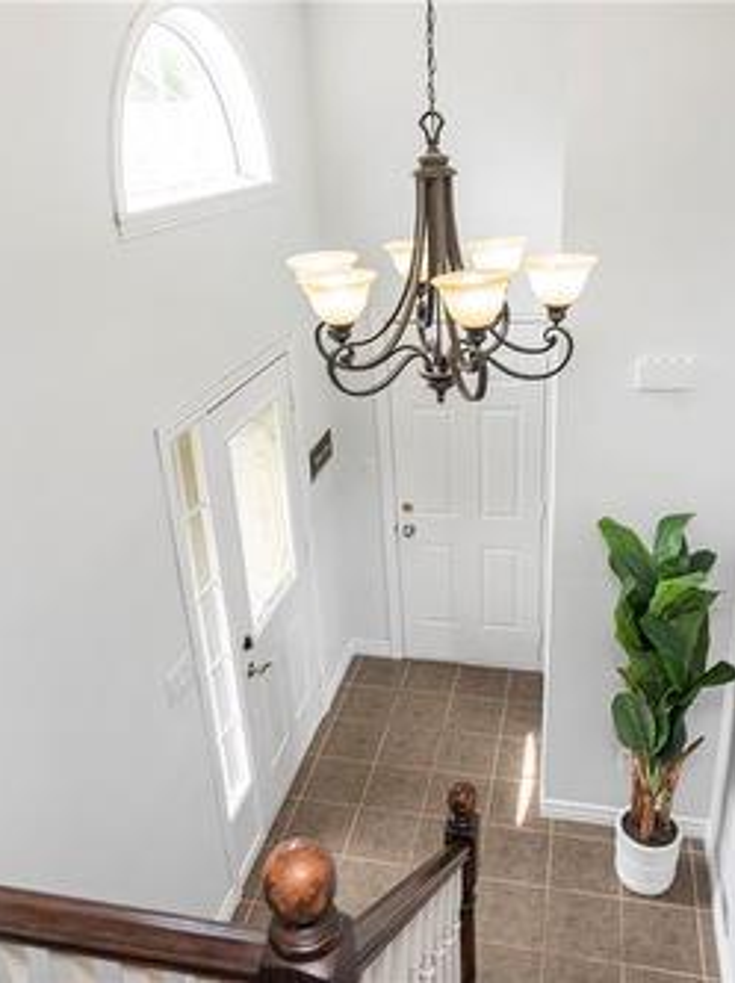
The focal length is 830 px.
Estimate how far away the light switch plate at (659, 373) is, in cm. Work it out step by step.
Edges: (631, 373), (696, 373)
Actual span ≈ 24.0 cm
Apparent span = 696 − 631 = 65 px
Depth = focal length × actual span ÷ apparent span = 830 × 24.0 ÷ 65 = 306.5 cm
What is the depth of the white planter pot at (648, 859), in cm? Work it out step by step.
Edges: (627, 813), (627, 891)
Actual span ≈ 33.2 cm
Apparent span = 891 − 813 = 78 px
Depth = focal length × actual span ÷ apparent span = 830 × 33.2 ÷ 78 = 353.3 cm
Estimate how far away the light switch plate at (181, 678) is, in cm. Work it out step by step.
Edges: (188, 652), (169, 703)
Actual span ≈ 19.4 cm
Apparent span = √((188 − 169)² + (703 − 652)²) = 54 px
Depth = focal length × actual span ÷ apparent span = 830 × 19.4 ÷ 54 = 298.2 cm
